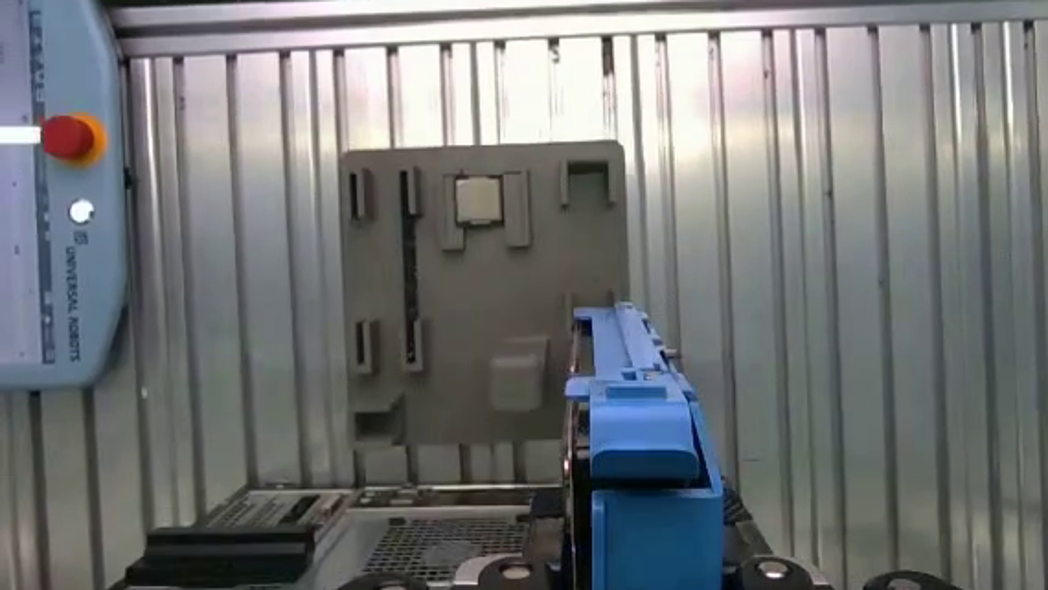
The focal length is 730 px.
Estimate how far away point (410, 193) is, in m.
0.514
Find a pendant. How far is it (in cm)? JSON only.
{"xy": [57, 177], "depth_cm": 50.3}
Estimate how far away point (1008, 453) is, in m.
0.551
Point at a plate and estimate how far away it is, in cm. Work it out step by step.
Position in the image: (480, 289)
Opposite edges: (480, 146), (492, 442)
Size in the image = √((492 − 480)² + (442 − 146)²) = 296 px
Actual size ≈ 21.7 cm
Distance = focal length × actual size / size in the image = 730 × 21.7 / 296 = 53.5 cm
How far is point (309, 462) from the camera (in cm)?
54.4
